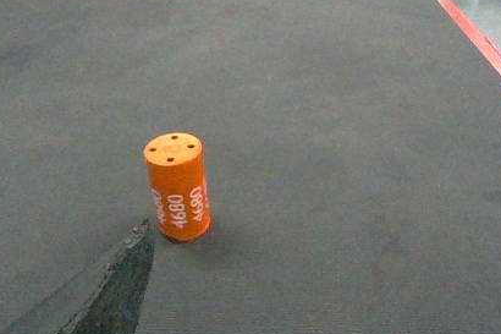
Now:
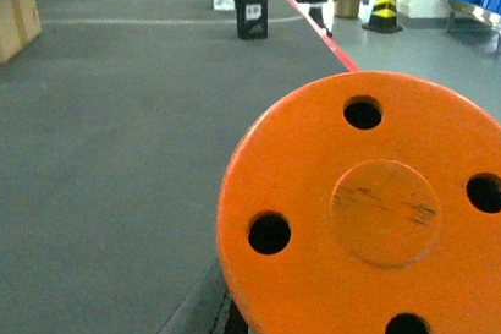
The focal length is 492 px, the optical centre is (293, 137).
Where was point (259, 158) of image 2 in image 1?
moved
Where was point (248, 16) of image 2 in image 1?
out of view
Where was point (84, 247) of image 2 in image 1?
[149, 107]
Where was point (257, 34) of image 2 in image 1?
out of view
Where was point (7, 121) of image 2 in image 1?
[104, 18]
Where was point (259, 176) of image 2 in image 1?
moved
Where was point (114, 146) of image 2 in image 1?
[191, 40]
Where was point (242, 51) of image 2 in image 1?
out of view
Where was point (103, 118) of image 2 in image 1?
[186, 20]
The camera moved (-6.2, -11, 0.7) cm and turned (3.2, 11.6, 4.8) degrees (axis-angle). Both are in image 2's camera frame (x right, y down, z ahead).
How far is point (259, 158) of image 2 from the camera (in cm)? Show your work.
Same point in image 1: it moved, so can't triangulate
Estimated depth ≈ 6.8 cm
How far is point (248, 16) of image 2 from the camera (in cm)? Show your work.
Same point in image 1: out of view, so can't triangulate
Estimated depth ≈ 128.3 cm
